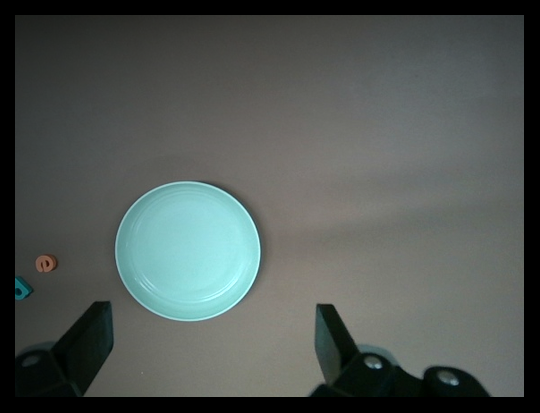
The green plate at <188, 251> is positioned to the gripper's left.
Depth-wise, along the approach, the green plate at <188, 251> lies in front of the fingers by 12.8 in.
